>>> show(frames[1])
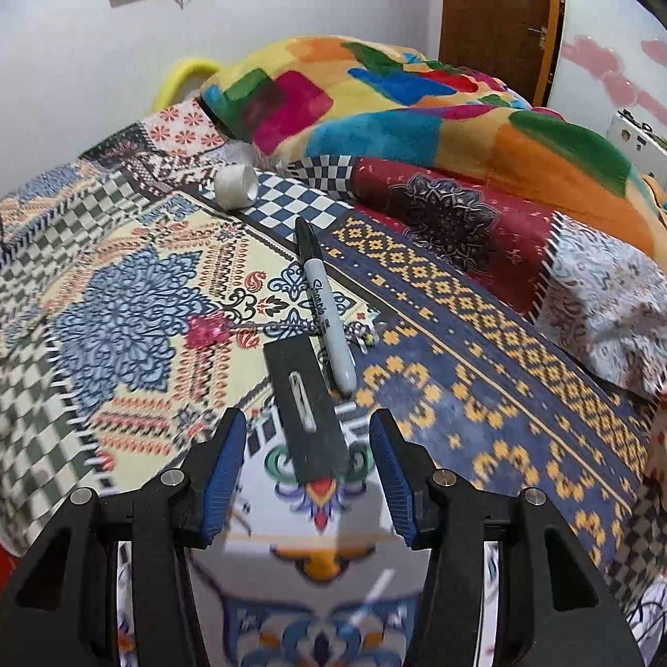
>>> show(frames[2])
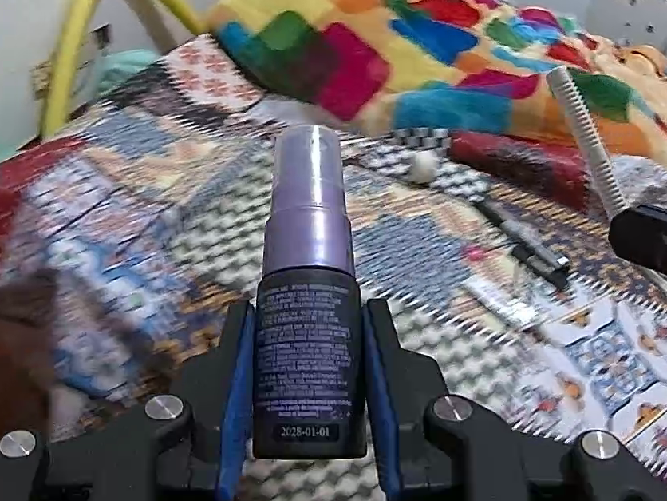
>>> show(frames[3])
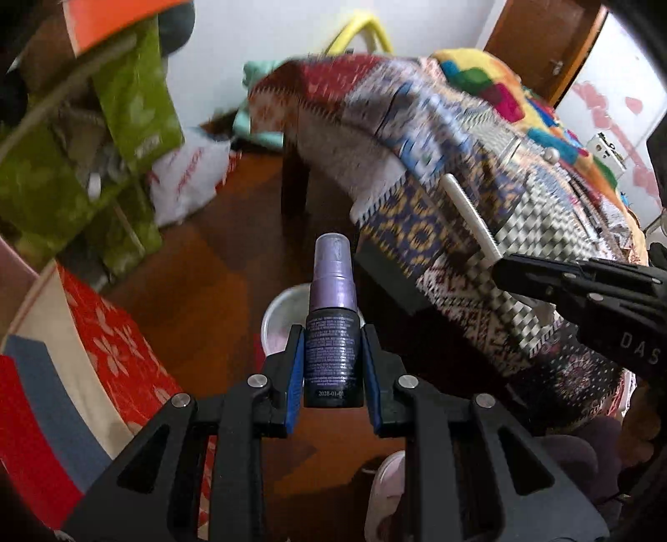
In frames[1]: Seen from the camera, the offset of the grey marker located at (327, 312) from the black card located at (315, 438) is 1 cm right, 6 cm up and 3 cm forward.
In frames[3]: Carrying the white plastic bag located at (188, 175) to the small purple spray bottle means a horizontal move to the right in the frame.
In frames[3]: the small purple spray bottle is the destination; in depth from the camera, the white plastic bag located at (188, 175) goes closer
